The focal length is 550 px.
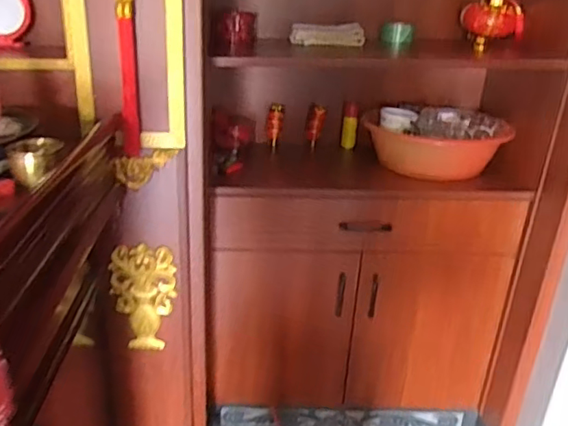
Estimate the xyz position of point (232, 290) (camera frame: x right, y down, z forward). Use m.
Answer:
(-0.141, 0.206, 1.452)

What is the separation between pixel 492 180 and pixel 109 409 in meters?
1.15

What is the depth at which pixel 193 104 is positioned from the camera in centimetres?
110.7

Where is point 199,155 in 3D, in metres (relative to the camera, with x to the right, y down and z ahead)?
(-0.184, -0.123, 1.166)

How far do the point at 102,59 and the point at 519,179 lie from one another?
1.04 metres

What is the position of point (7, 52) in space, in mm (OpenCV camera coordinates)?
(-631, -368, 1185)

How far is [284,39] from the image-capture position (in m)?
1.57

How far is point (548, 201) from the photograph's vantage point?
4.573 ft

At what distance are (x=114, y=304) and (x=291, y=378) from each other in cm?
59.8

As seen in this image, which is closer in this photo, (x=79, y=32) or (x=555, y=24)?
(x=79, y=32)

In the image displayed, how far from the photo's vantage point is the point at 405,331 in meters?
1.55

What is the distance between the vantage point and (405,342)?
5.141 ft

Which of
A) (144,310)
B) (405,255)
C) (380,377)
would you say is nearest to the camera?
(144,310)

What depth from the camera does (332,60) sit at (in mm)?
1592

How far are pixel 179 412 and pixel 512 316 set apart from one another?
3.011 ft

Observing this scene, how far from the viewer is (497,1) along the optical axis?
1.45m

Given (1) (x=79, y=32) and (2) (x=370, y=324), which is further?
(2) (x=370, y=324)

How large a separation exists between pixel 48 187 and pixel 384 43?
3.774 ft

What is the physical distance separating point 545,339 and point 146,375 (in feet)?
3.19

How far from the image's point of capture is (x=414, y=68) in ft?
5.42

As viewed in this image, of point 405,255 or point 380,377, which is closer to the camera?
point 405,255

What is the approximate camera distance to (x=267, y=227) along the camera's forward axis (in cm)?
139.9

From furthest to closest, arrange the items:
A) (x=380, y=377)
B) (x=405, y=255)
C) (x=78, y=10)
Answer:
(x=380, y=377) > (x=405, y=255) > (x=78, y=10)
